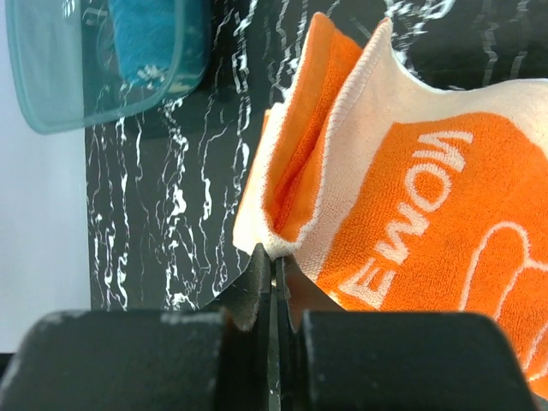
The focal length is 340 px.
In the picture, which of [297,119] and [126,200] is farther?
[126,200]

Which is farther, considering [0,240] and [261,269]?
[0,240]

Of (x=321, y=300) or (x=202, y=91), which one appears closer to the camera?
(x=321, y=300)

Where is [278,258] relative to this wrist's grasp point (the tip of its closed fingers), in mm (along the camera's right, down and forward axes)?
(2, -1, -24)

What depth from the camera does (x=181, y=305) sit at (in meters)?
0.477

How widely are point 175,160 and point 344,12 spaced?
0.270m

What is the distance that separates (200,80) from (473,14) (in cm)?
27.1

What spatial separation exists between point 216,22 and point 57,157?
0.377m

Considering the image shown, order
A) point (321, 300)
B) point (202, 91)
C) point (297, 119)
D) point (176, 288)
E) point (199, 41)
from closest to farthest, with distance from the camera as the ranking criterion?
1. point (321, 300)
2. point (297, 119)
3. point (199, 41)
4. point (202, 91)
5. point (176, 288)

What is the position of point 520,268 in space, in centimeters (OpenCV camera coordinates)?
(13.9, 3.4, 19.0)

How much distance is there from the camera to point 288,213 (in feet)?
0.482

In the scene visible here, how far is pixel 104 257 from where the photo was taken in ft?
1.881

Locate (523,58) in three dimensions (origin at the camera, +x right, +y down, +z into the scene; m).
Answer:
(0.176, -0.108, 0.237)

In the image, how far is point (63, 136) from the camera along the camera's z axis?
56.6 centimetres

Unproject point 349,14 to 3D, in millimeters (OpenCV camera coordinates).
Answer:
(65, -175, 300)

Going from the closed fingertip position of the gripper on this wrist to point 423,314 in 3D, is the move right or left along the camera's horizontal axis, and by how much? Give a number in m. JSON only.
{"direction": "right", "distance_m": 0.017}

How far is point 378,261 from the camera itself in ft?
0.579

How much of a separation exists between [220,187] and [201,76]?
0.128m

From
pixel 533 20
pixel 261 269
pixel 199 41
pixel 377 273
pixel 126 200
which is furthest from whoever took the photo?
pixel 126 200

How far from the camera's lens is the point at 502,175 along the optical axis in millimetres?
198

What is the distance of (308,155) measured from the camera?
0.156 metres

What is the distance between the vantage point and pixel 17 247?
0.546m

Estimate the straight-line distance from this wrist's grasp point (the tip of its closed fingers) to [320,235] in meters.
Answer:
0.026

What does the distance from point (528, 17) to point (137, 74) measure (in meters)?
0.342

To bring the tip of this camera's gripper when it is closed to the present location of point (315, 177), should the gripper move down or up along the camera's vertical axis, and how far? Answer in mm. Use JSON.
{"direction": "up", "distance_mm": 33}

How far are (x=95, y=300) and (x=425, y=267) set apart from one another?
0.611 meters

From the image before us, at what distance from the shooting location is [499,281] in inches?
7.42
